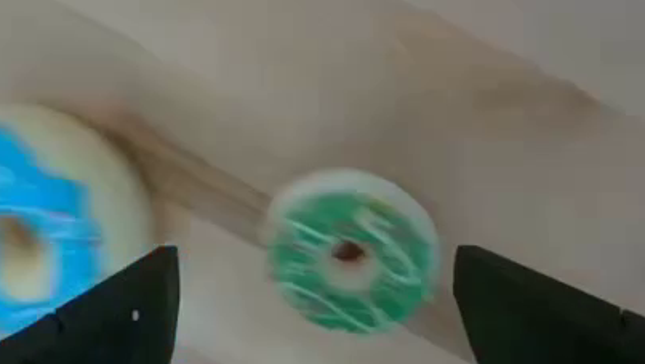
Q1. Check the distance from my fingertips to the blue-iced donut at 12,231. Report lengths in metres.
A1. ~0.100 metres

